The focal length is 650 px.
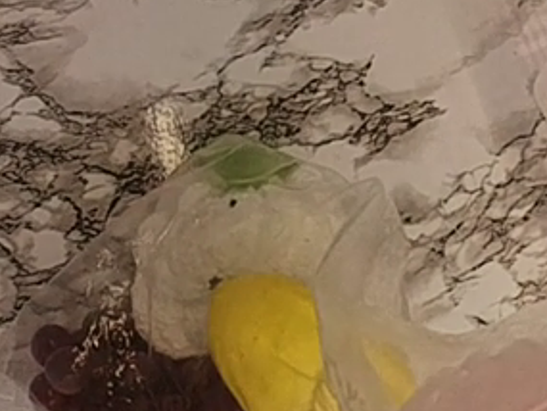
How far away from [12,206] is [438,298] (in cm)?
25.2

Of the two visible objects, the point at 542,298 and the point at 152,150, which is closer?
the point at 152,150

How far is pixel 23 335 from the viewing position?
0.328m

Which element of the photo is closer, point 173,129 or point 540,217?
point 173,129

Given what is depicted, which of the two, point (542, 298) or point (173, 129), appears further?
point (542, 298)

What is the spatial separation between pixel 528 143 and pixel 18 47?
33.4cm

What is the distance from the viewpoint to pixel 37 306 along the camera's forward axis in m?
0.333

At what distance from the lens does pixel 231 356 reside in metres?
0.228

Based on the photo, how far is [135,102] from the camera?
0.364 metres

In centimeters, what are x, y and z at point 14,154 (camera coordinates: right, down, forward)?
(-14.6, -2.6, 34.4)

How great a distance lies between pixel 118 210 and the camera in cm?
35.1

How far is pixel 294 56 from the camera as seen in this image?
0.390 metres

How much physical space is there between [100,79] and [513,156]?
26.8 centimetres

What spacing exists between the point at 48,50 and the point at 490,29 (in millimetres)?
295

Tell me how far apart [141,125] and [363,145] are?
0.133m

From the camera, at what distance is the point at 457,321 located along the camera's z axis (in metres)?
0.380

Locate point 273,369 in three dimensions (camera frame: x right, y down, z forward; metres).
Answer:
(-0.001, 0.057, 0.220)

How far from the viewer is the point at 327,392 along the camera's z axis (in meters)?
0.223

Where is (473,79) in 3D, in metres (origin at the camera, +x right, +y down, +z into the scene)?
(0.133, -0.084, 0.415)

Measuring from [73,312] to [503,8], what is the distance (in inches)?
13.81

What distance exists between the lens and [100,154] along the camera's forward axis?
0.354 meters
